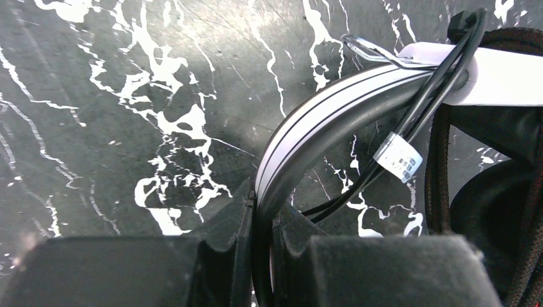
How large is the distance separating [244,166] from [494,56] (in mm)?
140

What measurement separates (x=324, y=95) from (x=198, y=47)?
92mm

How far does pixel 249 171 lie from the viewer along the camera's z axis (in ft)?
0.626

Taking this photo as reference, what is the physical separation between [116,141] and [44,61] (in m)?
0.053

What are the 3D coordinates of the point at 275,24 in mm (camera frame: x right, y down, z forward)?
(5, -80, 168)

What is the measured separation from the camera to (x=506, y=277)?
0.420ft

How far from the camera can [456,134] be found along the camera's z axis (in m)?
0.230

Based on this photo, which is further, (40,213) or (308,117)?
(40,213)

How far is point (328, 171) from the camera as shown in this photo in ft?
0.681

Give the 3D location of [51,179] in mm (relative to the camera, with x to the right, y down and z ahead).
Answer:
(-126, 14, 161)

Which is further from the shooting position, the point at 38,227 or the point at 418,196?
the point at 418,196

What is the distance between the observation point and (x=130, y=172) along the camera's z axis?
171 millimetres

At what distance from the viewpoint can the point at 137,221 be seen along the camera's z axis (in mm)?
181

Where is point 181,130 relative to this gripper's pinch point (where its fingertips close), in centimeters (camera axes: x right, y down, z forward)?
(-5.0, -3.3, 2.2)

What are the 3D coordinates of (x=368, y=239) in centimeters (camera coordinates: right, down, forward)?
(1.2, 1.0, 3.4)

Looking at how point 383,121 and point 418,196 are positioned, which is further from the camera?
point 418,196

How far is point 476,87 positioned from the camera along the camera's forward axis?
0.288 ft

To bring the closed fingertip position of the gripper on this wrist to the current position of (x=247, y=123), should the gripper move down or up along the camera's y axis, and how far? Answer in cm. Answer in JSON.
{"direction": "up", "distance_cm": 3.9}

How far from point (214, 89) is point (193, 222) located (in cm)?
9.2

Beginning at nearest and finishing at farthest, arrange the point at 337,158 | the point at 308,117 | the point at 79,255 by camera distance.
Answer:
the point at 79,255, the point at 308,117, the point at 337,158

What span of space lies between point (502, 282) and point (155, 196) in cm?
19.3

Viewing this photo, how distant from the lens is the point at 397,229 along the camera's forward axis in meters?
0.243

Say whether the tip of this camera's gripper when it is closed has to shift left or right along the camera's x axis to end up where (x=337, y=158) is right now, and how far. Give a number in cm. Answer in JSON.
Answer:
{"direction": "right", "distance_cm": 5.5}

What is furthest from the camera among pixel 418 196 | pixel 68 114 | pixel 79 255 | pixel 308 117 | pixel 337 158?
pixel 418 196

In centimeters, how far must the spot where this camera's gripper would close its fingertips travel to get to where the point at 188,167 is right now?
5.8

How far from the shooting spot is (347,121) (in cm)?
9.1
